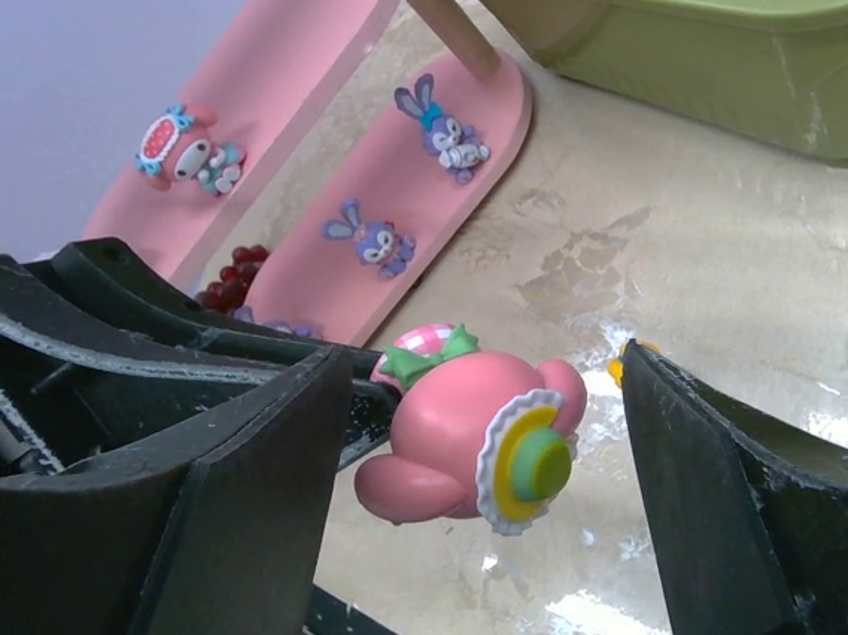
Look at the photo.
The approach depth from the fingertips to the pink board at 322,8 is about 317 millimetres.
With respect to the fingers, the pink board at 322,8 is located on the left.
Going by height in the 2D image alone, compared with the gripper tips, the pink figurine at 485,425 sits lower.
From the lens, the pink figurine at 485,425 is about 124 millimetres away.
